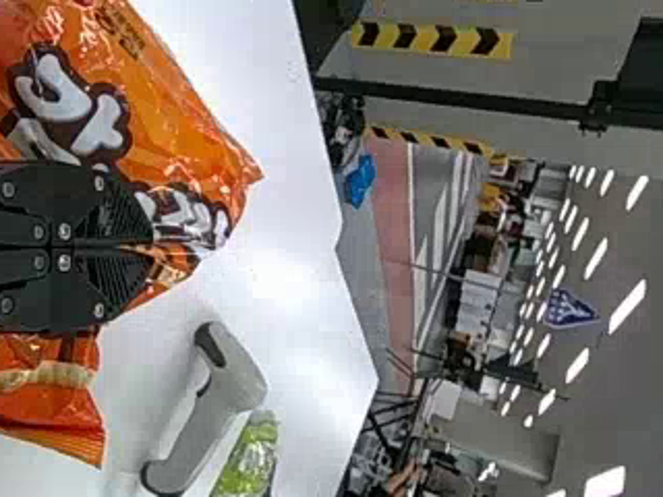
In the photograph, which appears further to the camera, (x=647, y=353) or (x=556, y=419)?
(x=556, y=419)

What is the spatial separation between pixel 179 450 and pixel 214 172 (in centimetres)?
27.2

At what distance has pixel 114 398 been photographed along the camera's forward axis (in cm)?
35.8

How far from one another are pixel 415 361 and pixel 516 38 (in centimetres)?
503.2

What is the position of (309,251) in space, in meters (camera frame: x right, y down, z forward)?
(-0.034, 0.004, 0.667)

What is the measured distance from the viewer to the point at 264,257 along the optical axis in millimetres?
539

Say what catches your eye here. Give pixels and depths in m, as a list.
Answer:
- orange snack bag [193,133]: 0.252 m

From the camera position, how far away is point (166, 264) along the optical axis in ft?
0.830

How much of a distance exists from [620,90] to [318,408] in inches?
50.95

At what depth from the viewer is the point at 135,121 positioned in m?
0.224

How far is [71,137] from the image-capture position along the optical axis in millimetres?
206

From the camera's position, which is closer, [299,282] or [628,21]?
[299,282]

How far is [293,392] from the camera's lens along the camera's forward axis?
74.8 cm

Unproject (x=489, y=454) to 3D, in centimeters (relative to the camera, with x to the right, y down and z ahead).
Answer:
(269.7, 354.2, 792.4)

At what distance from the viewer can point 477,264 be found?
9448 millimetres

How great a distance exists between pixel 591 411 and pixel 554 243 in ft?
14.593

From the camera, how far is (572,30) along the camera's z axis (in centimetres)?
202.7

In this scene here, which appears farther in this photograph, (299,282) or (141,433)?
(299,282)
